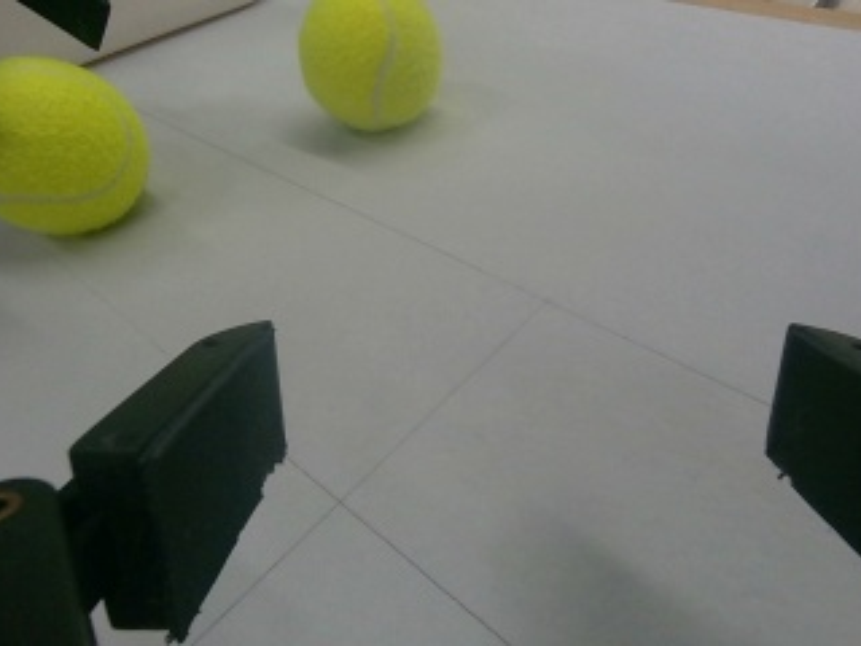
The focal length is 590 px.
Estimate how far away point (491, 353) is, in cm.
18.1
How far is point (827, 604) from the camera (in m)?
0.12
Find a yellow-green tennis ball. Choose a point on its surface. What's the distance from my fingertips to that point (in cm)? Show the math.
Where the fingertips would meet: pixel (515, 367), depth ≈ 11.2 cm
Yellow-green tennis ball: pixel (49, 152), depth ≈ 20.3 cm
Forward = object depth − fingertip depth = 20.3 − 11.2 = 9.1 cm
Right of the fingertips ≈ -15.6 cm
Down from the fingertips ≈ -6.9 cm
Distance = √(forward² + right² + down²) = √(9.1² + (-15.6)² + (-6.9)²) = 19.3 cm
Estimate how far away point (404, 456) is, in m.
0.16
